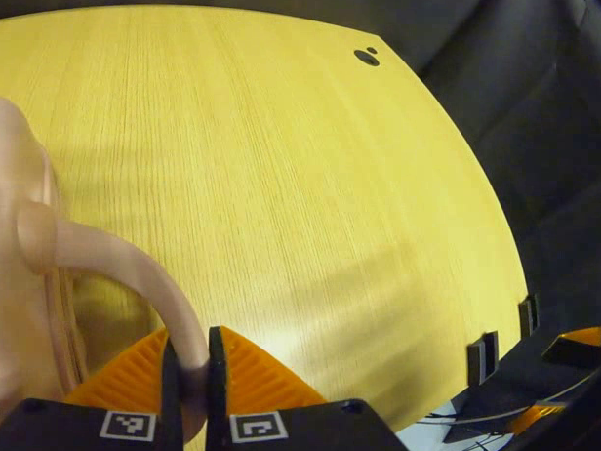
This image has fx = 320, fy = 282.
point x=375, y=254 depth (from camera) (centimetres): 32.9
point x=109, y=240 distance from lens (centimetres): 11.4
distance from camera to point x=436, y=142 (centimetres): 48.8
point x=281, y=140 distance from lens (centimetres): 34.5
